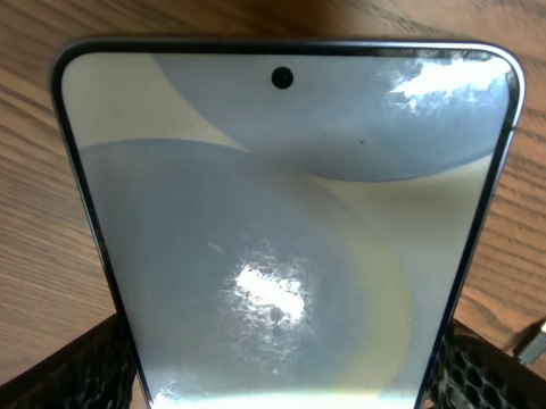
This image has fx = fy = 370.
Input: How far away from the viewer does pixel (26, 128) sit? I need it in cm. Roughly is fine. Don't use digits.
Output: thirteen centimetres
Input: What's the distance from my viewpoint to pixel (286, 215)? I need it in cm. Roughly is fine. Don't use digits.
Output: seven centimetres
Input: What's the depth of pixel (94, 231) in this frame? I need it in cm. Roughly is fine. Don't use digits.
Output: seven centimetres
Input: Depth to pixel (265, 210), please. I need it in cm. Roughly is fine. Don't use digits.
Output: seven centimetres
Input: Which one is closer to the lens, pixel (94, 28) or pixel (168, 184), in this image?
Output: pixel (168, 184)
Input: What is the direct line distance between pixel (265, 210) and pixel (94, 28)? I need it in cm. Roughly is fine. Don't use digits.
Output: nine centimetres
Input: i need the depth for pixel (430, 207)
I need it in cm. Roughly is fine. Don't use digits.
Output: seven centimetres
